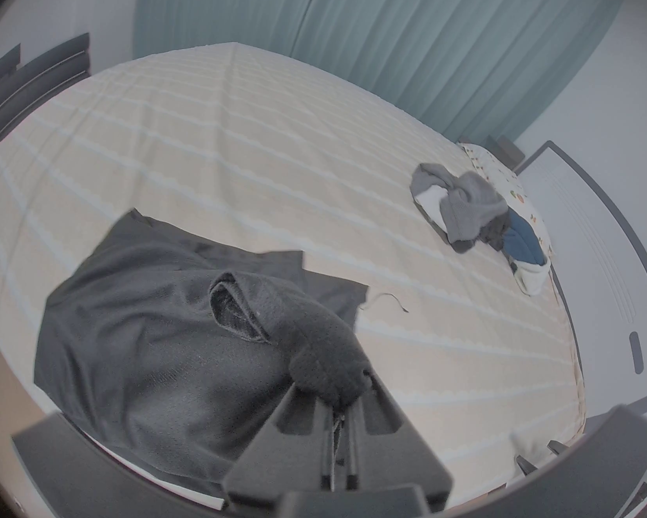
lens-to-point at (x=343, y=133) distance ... 45.2 cm
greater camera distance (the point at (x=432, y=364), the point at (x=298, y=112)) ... The point at (x=298, y=112)
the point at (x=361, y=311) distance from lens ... 23.1 cm
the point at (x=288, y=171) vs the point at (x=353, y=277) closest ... The point at (x=353, y=277)
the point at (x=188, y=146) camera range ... 26.2 cm
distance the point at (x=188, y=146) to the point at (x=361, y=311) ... 35.2 cm
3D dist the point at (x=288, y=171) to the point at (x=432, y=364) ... 34.9 cm
